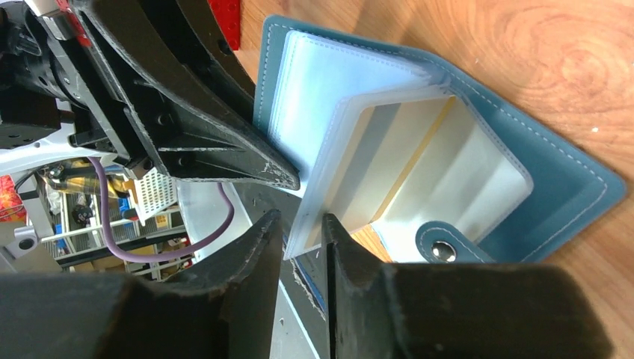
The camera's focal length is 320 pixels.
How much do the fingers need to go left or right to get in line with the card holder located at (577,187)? That's 9.4 cm to the right.
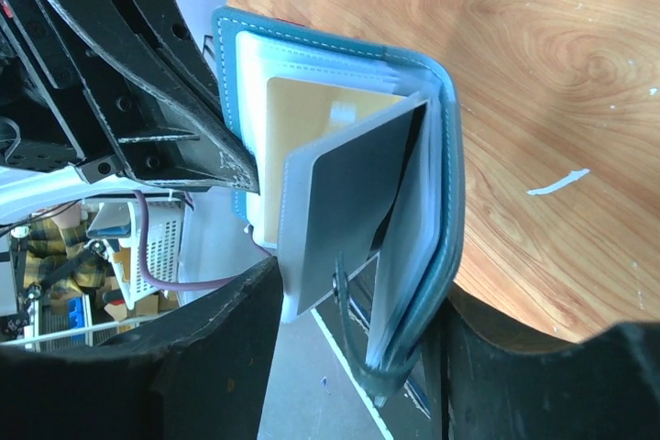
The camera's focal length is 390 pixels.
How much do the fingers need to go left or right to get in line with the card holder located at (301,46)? That's 1.4 cm to the left.
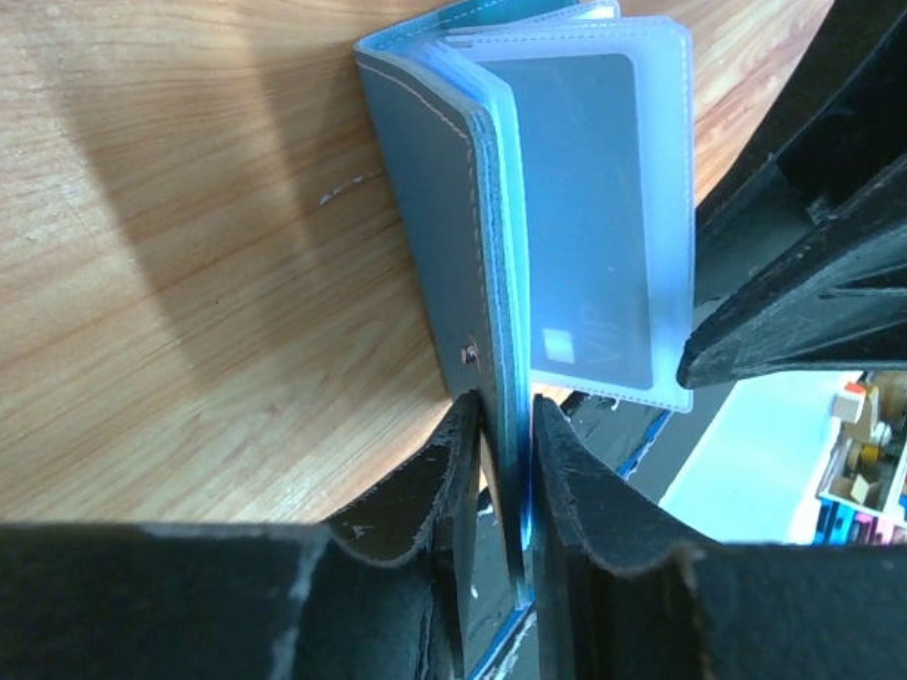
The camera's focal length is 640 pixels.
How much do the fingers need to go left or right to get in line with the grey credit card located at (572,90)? That's 1.3 cm to the right.
